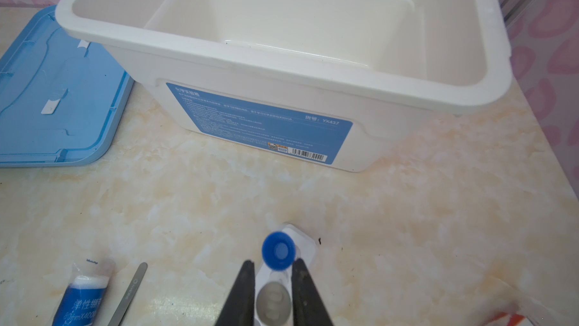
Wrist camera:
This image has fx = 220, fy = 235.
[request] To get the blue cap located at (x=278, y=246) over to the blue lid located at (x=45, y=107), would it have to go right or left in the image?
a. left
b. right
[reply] a
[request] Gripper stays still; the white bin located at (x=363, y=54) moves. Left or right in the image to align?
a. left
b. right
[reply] a
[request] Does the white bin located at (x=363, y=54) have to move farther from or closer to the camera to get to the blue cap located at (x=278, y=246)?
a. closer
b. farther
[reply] a
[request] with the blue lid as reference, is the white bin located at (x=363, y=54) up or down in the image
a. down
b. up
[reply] b
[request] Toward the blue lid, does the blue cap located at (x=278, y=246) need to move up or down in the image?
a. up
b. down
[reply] a
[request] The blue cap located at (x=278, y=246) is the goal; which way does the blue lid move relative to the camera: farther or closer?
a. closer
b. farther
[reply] a
